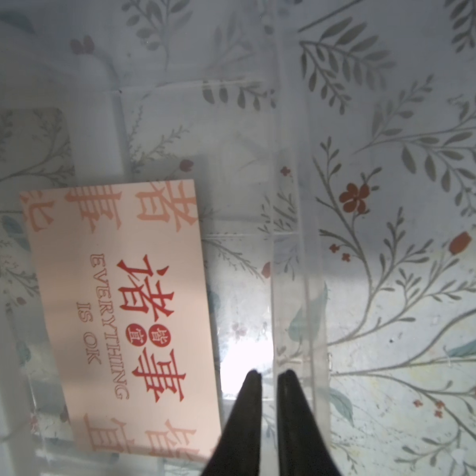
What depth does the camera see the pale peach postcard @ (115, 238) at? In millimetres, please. 139 millimetres or so.
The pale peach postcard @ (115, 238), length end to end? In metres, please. It measures roughly 0.154 metres.
